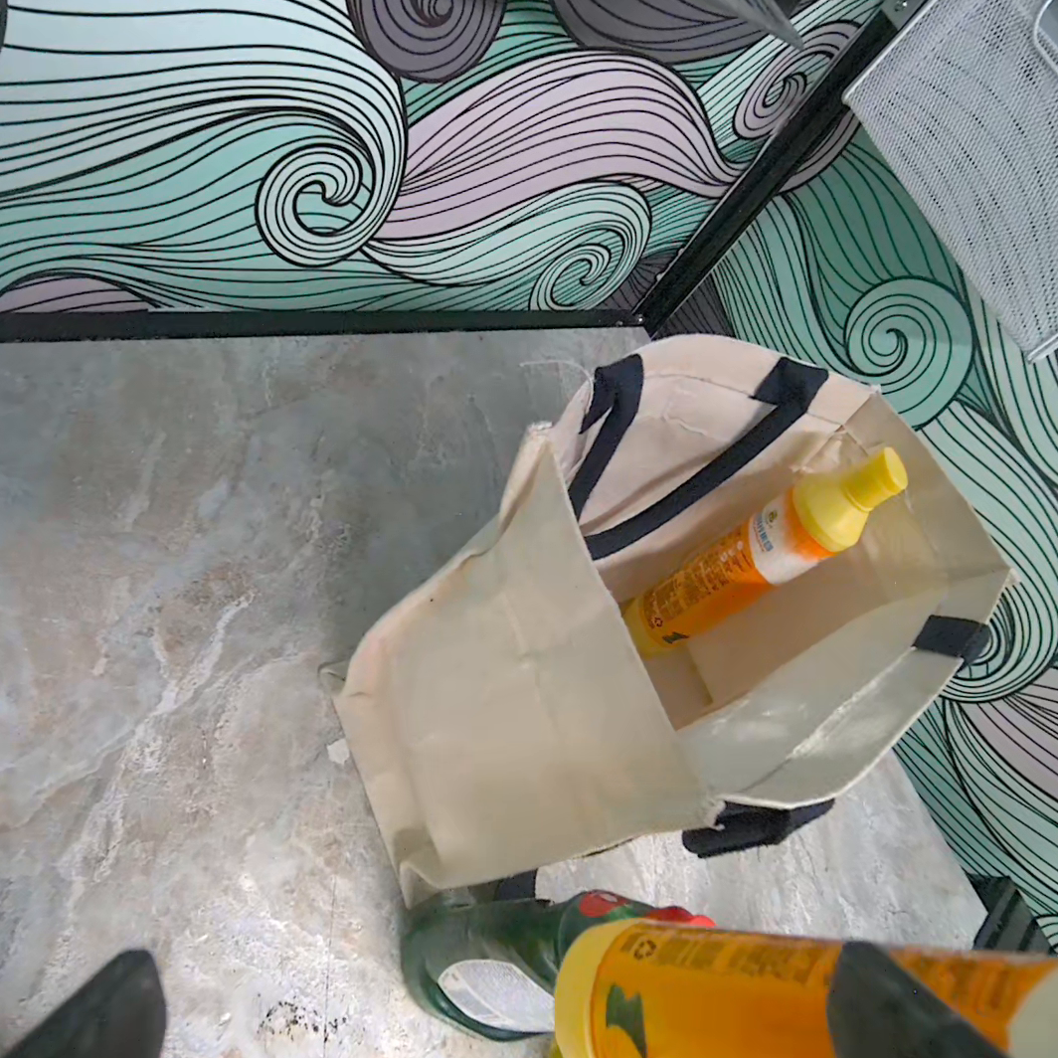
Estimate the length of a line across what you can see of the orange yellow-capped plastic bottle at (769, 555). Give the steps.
Real size: about 4.8 cm
Edges: (748, 520), (786, 581)
Size in pixels = sqrt((786 - 748)^2 + (581 - 520)^2) = 72 px
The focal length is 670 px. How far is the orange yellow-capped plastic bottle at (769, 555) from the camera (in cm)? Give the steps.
Depth = focal length * real size / size in pixels = 670 * 4.8 / 72 = 44.7 cm
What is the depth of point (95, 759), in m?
0.357
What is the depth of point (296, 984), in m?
0.359
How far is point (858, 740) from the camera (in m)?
0.312
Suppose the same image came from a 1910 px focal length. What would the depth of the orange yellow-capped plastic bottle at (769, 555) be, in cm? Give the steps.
Depth = focal length * real size / size in pixels = 1910 * 4.8 / 72 = 127.3 cm
